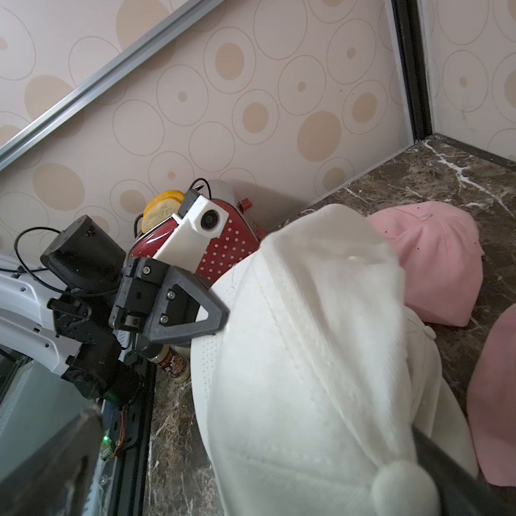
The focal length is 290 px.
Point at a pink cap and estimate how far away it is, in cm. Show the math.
Location: (431, 231)
Edge pixels: (414, 204), (467, 323)
Size in pixels = sqrt((467 - 414)**2 + (323 - 204)**2) = 130 px
Actual size ~ 16.7 cm
Distance from the camera = focal length * actual size / size in pixels = 290 * 16.7 / 130 = 37.3 cm
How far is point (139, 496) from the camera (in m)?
0.420
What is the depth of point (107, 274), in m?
0.315
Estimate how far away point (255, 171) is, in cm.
69.3
